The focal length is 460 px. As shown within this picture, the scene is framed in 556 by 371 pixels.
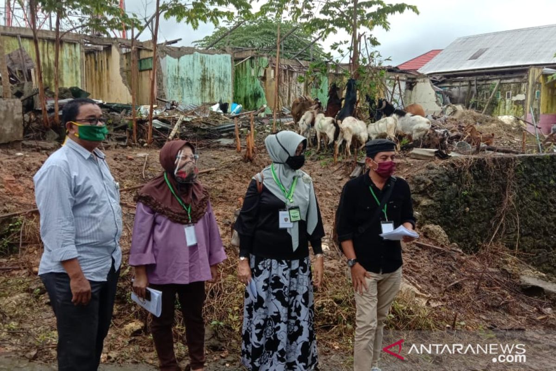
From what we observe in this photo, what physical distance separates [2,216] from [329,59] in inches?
305

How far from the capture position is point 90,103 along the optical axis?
8.69ft

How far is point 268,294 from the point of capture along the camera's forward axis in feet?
10.7

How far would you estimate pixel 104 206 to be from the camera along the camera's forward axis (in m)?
2.56

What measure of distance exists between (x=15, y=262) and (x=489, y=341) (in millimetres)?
5092

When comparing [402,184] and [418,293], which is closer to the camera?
[402,184]

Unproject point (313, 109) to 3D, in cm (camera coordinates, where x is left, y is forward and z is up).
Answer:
(-85, 1080, 180)

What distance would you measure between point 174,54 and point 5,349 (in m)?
12.3

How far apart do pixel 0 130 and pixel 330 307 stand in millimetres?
6375

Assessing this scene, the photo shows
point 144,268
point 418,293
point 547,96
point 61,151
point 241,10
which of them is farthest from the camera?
point 547,96

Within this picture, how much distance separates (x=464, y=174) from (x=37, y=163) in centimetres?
695

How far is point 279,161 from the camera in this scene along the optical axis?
3.29 meters

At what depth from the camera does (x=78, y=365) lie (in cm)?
249

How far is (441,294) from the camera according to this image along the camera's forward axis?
18.3 feet

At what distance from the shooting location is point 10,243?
16.9 ft

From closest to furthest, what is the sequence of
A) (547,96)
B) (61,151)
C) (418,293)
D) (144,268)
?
(61,151) < (144,268) < (418,293) < (547,96)

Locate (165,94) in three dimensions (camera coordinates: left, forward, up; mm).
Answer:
(3617, 14602, 2904)

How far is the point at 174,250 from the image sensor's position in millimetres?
2994

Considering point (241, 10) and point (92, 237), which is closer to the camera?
point (92, 237)

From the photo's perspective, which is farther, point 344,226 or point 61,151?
point 344,226

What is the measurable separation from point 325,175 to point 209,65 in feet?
27.1

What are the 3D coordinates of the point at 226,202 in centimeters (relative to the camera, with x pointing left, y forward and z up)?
(78, 695, -26)

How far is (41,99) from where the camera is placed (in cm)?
896
